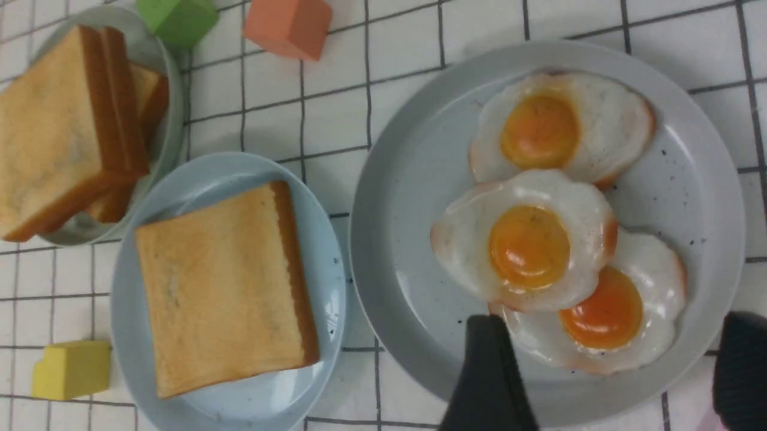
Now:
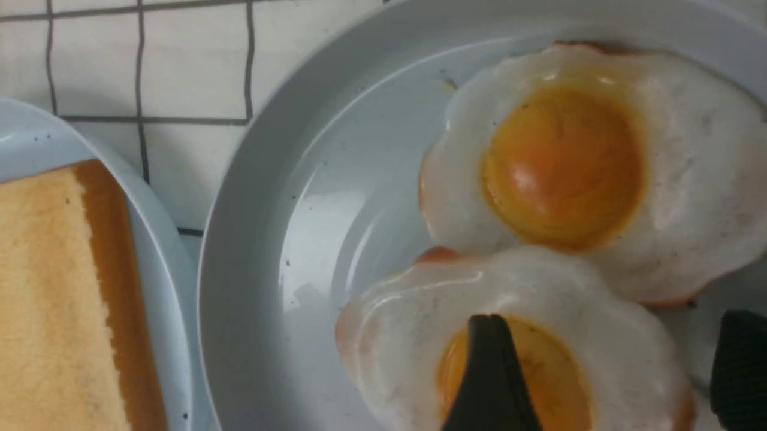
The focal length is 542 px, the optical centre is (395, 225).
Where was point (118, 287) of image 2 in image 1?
[292, 249]
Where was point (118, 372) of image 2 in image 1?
[294, 300]
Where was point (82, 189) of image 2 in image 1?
[274, 193]
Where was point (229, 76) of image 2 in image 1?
[356, 125]
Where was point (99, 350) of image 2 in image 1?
[281, 288]
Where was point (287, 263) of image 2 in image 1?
[395, 218]
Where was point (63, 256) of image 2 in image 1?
[259, 234]
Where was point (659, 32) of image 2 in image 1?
[574, 62]
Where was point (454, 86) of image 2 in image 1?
[481, 105]
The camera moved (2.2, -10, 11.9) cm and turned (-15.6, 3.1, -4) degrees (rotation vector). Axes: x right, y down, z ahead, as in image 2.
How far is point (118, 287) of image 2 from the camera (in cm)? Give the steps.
Match in image 1: (292, 249)
Lens distortion: small
Corrected for the turn = (292, 249) rotated by (15.6, -3.1, 4) degrees = (262, 90)
Disparity in y = 90 - 287 = -197 px
Pixels from centre = 90 - 225 = -135 px
Depth = (focal length · move down - pixels from centre · move ahead) / disparity = (542 · (-10) - (-135) · 11.9) / (-197) = (-5420 - (-1606.5)) / (-197) = -3813.5 / (-197) = 19.4 cm
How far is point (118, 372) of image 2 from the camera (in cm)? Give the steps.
Match in image 1: (294, 300)
Lens distortion: small
Corrected for the turn = (294, 300) rotated by (15.6, -3.1, 4) degrees = (263, 143)
Disparity in y = 143 - 372 = -229 px
Pixels from centre = 143 - 225 = -82 px
Depth = (focal length · move down - pixels from centre · move ahead) / disparity = (542 · (-10) - (-82) · 11.9) / (-229) = (-5420 - (-975.8)) / (-229) = -4444.2 / (-229) = 19.4 cm
